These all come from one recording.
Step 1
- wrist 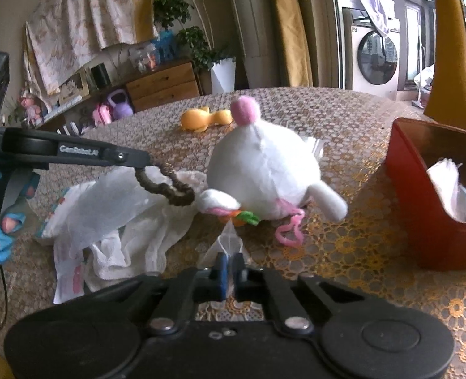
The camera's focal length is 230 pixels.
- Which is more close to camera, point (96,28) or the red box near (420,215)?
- The red box near (420,215)
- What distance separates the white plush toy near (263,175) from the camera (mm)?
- 176 mm
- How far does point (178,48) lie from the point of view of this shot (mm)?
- 1548 mm
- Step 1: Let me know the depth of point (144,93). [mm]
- 1465 mm
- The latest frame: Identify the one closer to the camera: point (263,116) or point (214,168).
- Point (214,168)
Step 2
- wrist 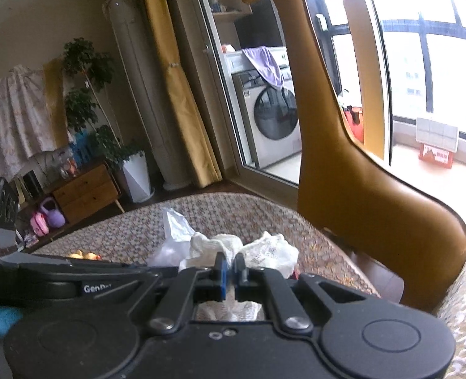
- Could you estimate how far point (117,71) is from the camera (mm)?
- 1504 mm
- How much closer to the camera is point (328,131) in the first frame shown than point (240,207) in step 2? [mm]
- 172 mm
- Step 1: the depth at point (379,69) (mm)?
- 1371 mm
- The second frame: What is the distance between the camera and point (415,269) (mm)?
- 399 mm
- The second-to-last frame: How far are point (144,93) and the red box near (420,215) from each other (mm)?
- 1698 mm
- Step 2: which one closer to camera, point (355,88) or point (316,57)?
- Point (316,57)
